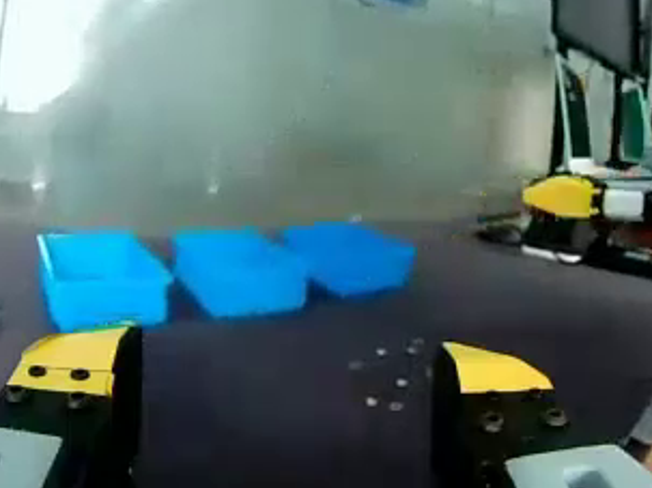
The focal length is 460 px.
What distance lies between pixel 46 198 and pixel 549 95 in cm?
152.2

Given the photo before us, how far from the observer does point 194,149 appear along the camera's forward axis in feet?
2.463

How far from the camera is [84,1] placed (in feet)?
1.854

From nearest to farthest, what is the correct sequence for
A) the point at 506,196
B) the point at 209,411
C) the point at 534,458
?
the point at 534,458 < the point at 209,411 < the point at 506,196

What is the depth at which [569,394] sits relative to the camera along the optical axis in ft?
1.118

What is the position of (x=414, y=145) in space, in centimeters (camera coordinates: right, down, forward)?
(21.1, -23.0, 105.3)

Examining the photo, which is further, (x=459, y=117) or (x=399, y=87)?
(x=459, y=117)

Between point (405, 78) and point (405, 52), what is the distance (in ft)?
0.198

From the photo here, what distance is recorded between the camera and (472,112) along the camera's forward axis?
1155mm

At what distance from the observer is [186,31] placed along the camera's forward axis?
2.224ft

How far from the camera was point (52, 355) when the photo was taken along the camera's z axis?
90 millimetres

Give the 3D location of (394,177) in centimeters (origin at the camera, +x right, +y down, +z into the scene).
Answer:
(15.9, -15.1, 104.0)

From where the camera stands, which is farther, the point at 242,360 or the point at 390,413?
the point at 242,360

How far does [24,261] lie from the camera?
1.645ft

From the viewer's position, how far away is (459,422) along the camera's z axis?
3.21 inches

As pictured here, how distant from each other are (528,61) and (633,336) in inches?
44.45

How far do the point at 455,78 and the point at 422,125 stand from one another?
173 mm
